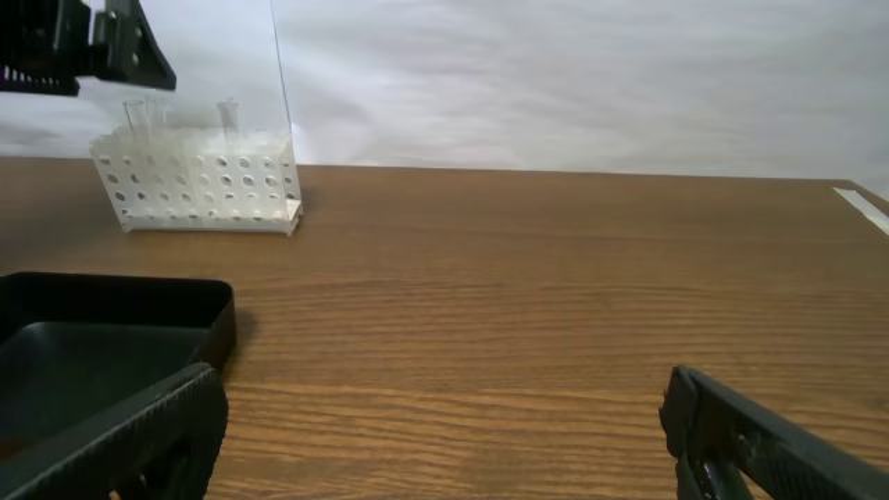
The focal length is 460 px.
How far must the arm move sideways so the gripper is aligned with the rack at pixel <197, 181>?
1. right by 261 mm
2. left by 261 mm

2. left by 261 mm

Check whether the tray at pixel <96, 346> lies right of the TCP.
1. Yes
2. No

2. No

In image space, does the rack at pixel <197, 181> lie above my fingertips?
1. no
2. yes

2. yes

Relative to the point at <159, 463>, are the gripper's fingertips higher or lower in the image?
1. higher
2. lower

1. higher

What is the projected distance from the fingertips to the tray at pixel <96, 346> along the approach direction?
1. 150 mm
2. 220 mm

1. 150 mm

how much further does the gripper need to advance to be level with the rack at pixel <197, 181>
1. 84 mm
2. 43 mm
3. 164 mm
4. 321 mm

4. 321 mm

